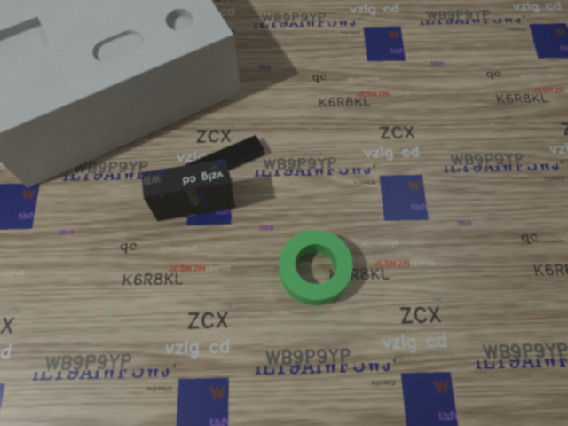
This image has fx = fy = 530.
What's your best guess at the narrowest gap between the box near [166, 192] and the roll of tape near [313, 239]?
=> 5.7 cm
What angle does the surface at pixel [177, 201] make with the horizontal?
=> 90°
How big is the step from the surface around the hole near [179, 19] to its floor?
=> 0.8 cm
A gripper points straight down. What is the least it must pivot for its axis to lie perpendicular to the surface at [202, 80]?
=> 90°
